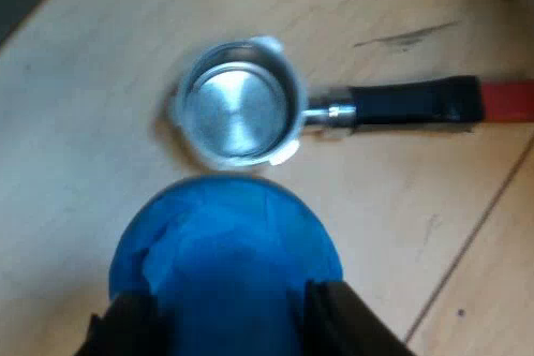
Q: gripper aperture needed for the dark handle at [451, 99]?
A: 2.2 cm
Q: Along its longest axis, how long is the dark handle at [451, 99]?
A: 6.8 cm
